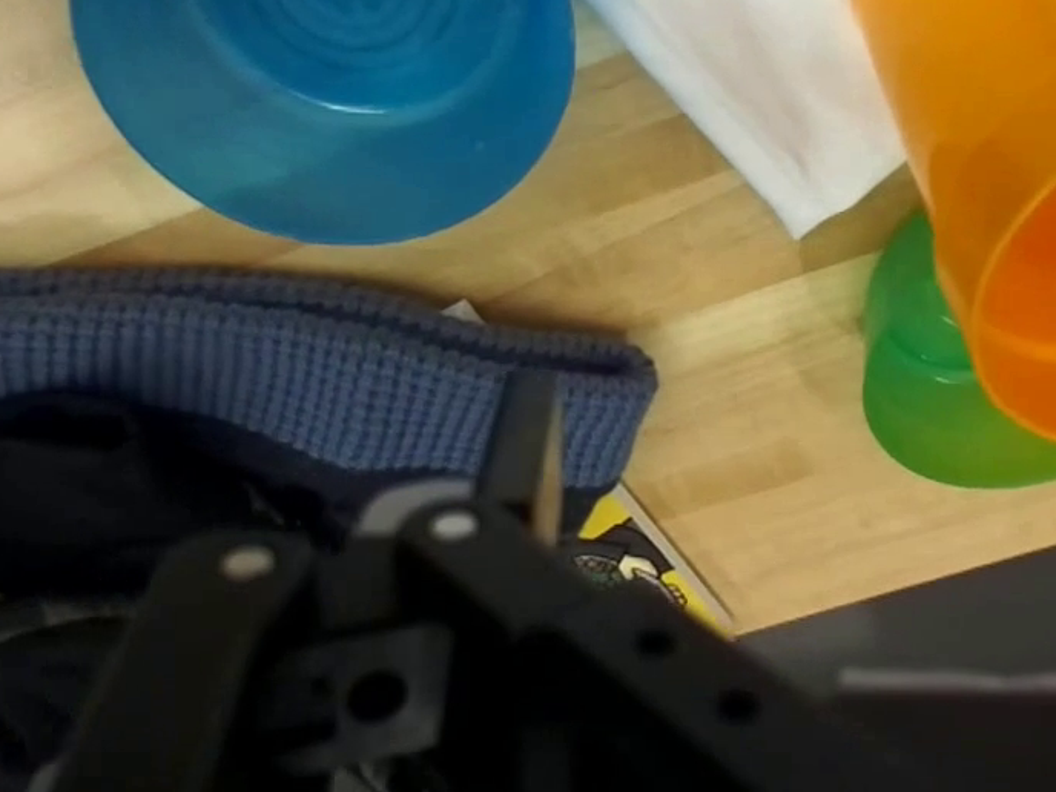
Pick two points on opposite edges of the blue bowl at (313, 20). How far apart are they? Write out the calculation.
Physical size: about 12.0 cm
Edges: (71, 21), (573, 21)
Apparent size = 573 - 71 = 502 px
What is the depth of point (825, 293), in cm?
39.7
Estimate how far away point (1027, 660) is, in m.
2.316
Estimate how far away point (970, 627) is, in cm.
222.1
